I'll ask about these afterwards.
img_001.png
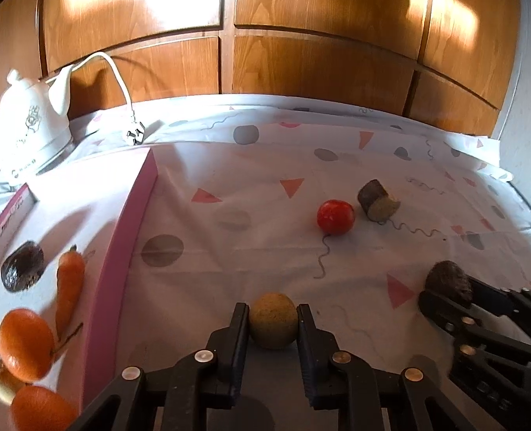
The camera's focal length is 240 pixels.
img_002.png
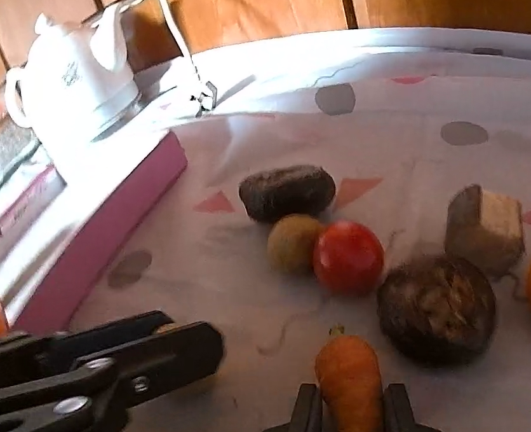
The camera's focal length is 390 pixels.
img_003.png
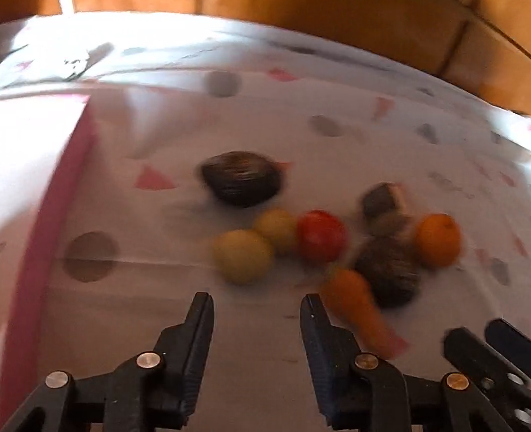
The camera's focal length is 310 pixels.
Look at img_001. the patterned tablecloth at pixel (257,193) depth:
8.3 inches
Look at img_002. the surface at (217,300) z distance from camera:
6.8 inches
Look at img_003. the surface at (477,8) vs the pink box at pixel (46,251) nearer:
the pink box at pixel (46,251)
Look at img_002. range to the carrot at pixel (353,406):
4.0 inches
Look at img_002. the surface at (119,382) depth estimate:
3.7 inches
